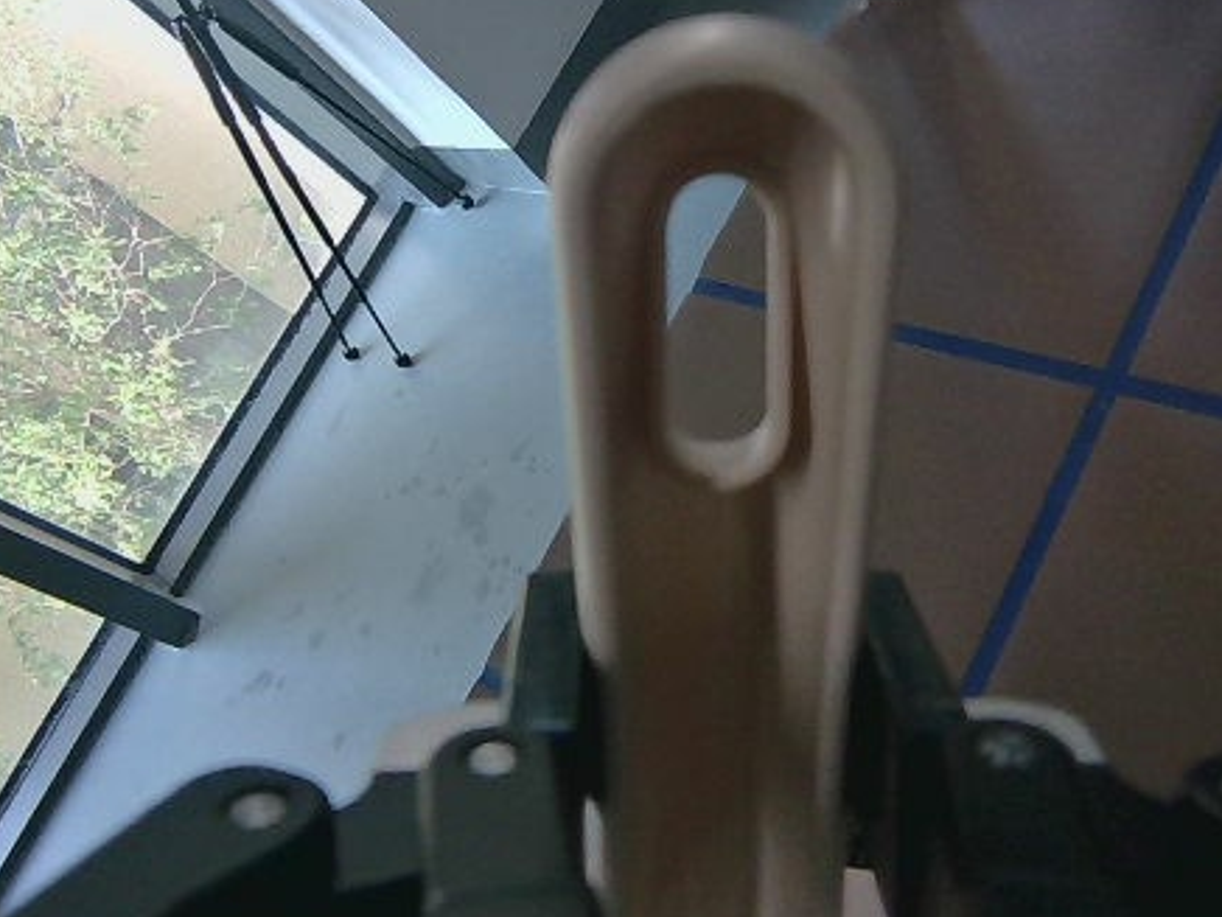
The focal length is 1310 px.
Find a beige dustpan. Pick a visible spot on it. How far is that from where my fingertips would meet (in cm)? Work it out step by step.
Where the fingertips would meet: at (715, 633), depth ≈ 15.9 cm
Beige dustpan: at (721, 551), depth ≈ 13.3 cm
Forward = object depth − fingertip depth = 13.3 − 15.9 = -2.6 cm
Right of the fingertips ≈ -0.1 cm
Down from the fingertips ≈ -1.5 cm
Total distance = √(forward² + right² + down²) = √((-2.6)² + (-0.1)² + (-1.5)²) = 3.0 cm
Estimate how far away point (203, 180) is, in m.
2.03
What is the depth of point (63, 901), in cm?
9.1
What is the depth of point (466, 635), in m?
1.71
